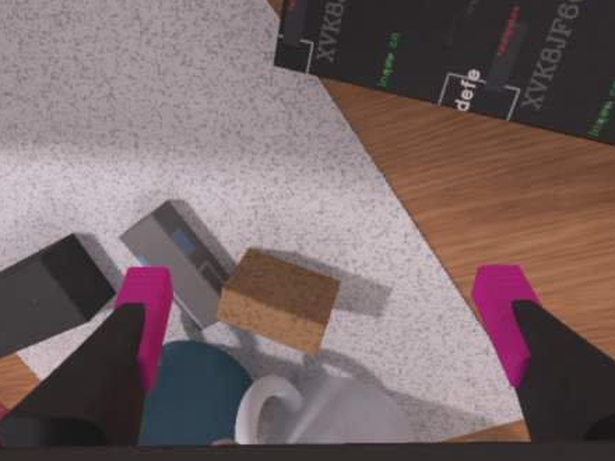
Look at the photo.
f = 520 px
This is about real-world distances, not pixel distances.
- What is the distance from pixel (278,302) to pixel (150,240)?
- around 75 millimeters
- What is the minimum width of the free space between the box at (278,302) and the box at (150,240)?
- around 6 millimeters
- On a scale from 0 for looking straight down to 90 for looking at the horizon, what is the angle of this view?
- around 30°
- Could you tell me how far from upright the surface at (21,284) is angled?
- around 90°
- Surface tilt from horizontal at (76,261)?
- around 90°
